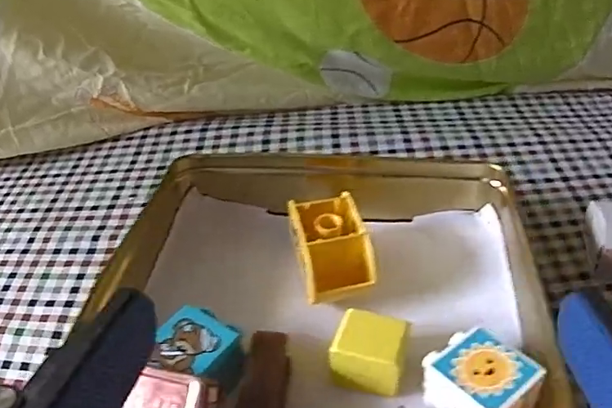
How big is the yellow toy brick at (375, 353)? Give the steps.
Real span ≈ 3.1 cm
Edge pixels: (331, 343), (404, 360)
Span in the image = √((404 − 331)² + (360 − 343)²) = 75 px
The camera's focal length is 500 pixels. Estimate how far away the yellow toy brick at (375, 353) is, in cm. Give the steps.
Distance from the camera = focal length × real span / span in the image = 500 × 3.1 / 75 = 20.7 cm
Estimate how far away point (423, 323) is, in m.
0.239
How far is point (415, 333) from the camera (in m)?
0.234
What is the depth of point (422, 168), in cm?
28.8
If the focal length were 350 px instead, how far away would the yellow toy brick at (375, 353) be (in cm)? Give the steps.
Distance from the camera = focal length × real span / span in the image = 350 × 3.1 / 75 = 14.5 cm
